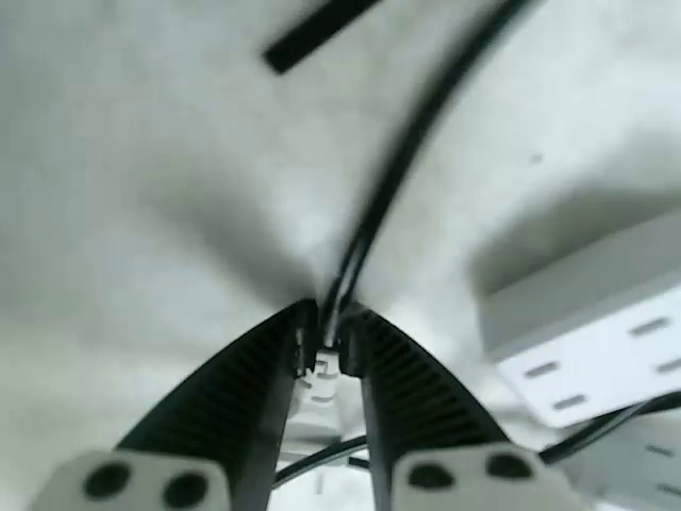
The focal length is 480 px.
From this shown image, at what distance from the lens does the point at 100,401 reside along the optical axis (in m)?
0.14

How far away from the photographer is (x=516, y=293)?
113 millimetres

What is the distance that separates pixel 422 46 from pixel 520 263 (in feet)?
0.17

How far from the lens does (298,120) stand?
95mm

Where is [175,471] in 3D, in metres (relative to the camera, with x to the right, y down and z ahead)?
(-0.024, 0.033, 0.073)

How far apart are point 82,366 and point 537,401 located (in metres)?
0.12

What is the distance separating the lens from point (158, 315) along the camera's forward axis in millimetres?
124

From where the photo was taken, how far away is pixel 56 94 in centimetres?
9.6

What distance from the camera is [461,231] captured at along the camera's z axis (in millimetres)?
105

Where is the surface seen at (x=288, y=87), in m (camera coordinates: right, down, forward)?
(-0.009, -0.030, 0.092)

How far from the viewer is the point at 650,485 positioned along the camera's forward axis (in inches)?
5.52

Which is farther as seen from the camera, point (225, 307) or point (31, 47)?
point (225, 307)

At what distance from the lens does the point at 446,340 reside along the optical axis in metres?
0.12

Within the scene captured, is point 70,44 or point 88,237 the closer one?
point 70,44

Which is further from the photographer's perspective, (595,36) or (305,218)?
(305,218)

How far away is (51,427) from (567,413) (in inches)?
5.82

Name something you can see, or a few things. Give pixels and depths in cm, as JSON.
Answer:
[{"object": "small white two-prong plug", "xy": [316, 384], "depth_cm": 12.9}, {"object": "white outlet block", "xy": [596, 342], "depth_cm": 9.9}]

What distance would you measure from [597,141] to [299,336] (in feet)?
0.25
